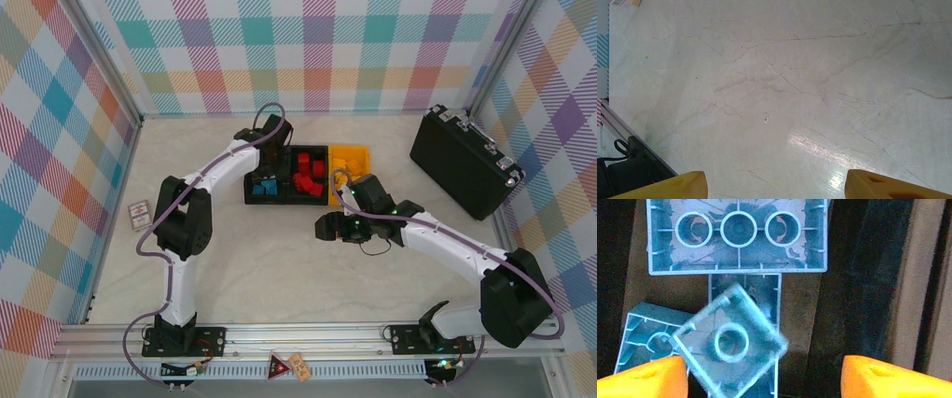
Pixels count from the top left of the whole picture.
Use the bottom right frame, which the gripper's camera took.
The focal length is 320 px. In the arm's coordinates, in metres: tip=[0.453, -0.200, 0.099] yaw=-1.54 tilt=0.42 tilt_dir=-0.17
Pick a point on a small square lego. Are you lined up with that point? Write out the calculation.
Small square lego: at (731, 342)
Going straight down, the gripper lands at: (754, 335)
Error right in the image ≈ -0.009 m
Error up in the image ≈ -0.003 m
Image right, in the arm's axes = (cos(yaw), sin(yaw)) = (cos(-1.54), sin(-1.54)) = (0.031, -1.000)
Image up, in the arm's axes = (-sin(yaw), cos(yaw)) = (1.000, 0.031)
Move = error right × image right + error up × image up = -0.009 × (0.031, -1.000) + (-0.003) × (1.000, 0.031) = (-0.003, 0.009) m
Target = tip + move = (0.453, -0.200) + (-0.003, 0.009) = (0.450, -0.191) m
Distance to move = √((-0.003)² + 0.009²) = 0.009 m
Lined up (within 0.02 m)? 0.009 < 0.02, so yes
